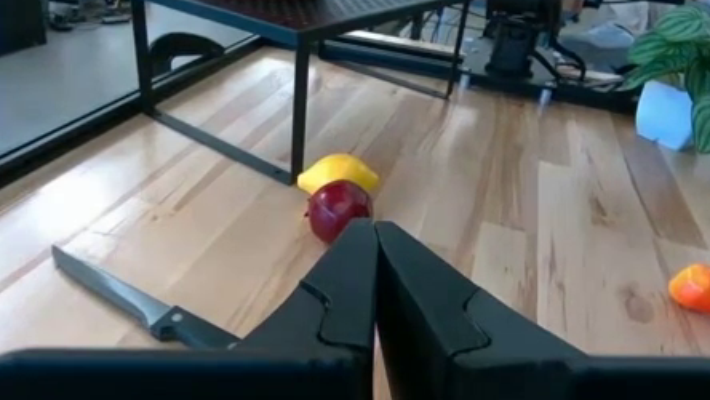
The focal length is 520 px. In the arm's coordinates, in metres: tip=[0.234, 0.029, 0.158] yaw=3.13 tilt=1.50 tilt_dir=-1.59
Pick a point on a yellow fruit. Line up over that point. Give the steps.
Yellow fruit: at (339, 167)
Going straight down, the gripper lands: below the picture
Offset right in the picture: about 0.015 m
Offset up in the picture: about 0.287 m
Picture right, in the arm's axes = (cos(yaw), sin(yaw)) = (cos(3.13), sin(3.13)) = (-1.000, 0.012)
Picture up, in the arm's axes = (-sin(yaw), cos(yaw)) = (-0.012, -1.000)
Move = offset right * picture right + offset up * picture up = 0.015 * (-1.000, 0.012) + 0.287 * (-0.012, -1.000) = (-0.018, -0.287) m
Goal = tip + move = (0.234, 0.029) + (-0.018, -0.287) = (0.216, -0.258) m
Distance to move = sqrt((-0.018)^2 + (-0.287)^2) = 0.288 m
Lined up before the move (within 0.02 m)? 0.288 >= 0.02, so no
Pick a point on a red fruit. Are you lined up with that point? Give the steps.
Red fruit: at (339, 204)
Going straight down, the gripper lands: below the picture
Offset right in the picture: about 0.013 m
Offset up in the picture: about 0.232 m
Picture right, in the arm's axes = (cos(yaw), sin(yaw)) = (cos(3.13), sin(3.13)) = (-1.000, 0.012)
Picture up, in the arm's axes = (-sin(yaw), cos(yaw)) = (-0.012, -1.000)
Move = offset right * picture right + offset up * picture up = 0.013 * (-1.000, 0.012) + 0.232 * (-0.012, -1.000) = (-0.016, -0.232) m
Goal = tip + move = (0.234, 0.029) + (-0.016, -0.232) = (0.218, -0.203) m
Distance to move = sqrt((-0.016)^2 + (-0.232)^2) = 0.233 m
Lined up (within 0.02 m)? 0.233 >= 0.02, so no
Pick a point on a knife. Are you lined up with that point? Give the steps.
Knife: at (168, 320)
Going straight down, the gripper lands: below the picture
Offset right in the picture: about -0.082 m
Offset up in the picture: about 0.137 m
Picture right, in the arm's axes = (cos(yaw), sin(yaw)) = (cos(3.13), sin(3.13)) = (-1.000, 0.012)
Picture up, in the arm's axes = (-sin(yaw), cos(yaw)) = (-0.012, -1.000)
Move = offset right * picture right + offset up * picture up = -0.082 * (-1.000, 0.012) + 0.137 * (-0.012, -1.000) = (0.080, -0.138) m
Goal = tip + move = (0.234, 0.029) + (0.080, -0.138) = (0.314, -0.109) m
Distance to move = sqrt(0.080^2 + (-0.138)^2) = 0.160 m
Lined up (within 0.02 m)? 0.160 >= 0.02, so no
